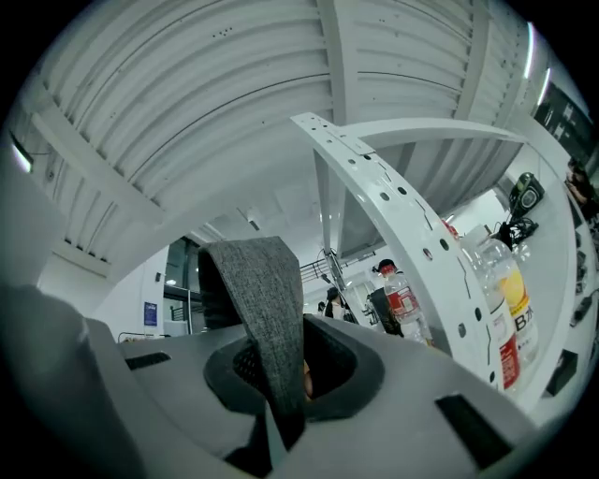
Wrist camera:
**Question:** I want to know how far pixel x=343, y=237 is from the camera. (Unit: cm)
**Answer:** 47.5 centimetres

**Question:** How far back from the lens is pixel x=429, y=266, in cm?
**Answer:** 7.8 centimetres

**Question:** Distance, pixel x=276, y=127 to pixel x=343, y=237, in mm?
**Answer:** 1028 millimetres

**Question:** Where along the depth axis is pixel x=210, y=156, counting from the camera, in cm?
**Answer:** 91.5 centimetres

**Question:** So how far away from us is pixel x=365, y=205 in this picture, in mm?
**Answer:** 124 millimetres

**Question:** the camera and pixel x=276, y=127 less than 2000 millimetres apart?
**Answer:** Yes

